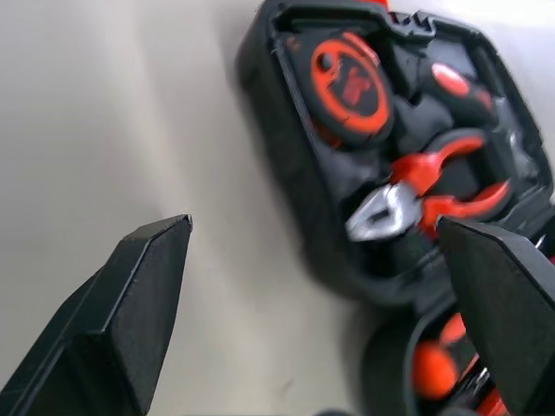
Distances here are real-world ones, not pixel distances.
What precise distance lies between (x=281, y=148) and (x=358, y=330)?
83 millimetres

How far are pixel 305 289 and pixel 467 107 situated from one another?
16.5 centimetres

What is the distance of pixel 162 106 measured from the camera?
0.14m

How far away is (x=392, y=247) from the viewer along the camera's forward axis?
0.15 m

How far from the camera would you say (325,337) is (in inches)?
5.69

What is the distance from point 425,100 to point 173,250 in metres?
0.17

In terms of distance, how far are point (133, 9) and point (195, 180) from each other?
2.89 inches

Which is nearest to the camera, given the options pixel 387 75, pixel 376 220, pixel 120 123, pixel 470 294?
pixel 470 294

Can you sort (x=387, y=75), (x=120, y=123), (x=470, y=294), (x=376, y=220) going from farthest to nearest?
(x=387, y=75), (x=376, y=220), (x=120, y=123), (x=470, y=294)

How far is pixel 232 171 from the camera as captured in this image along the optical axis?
145mm

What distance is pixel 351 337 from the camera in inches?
5.98

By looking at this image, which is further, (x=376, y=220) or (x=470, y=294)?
(x=376, y=220)

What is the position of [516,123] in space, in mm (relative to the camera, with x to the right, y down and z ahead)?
(186, -66, 283)

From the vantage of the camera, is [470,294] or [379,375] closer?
[470,294]

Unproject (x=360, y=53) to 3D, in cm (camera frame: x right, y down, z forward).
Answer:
(4.0, -7.4, 17.6)

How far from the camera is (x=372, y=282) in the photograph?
14.1 centimetres

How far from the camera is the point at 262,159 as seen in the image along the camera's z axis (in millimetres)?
155

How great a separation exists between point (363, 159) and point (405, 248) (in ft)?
0.14

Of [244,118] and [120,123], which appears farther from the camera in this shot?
[244,118]

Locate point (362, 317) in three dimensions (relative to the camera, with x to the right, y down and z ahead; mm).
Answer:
(36, 47, 158)

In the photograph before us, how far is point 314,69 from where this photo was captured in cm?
15.4

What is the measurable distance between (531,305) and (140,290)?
7.1 cm

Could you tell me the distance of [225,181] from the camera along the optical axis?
0.465 feet
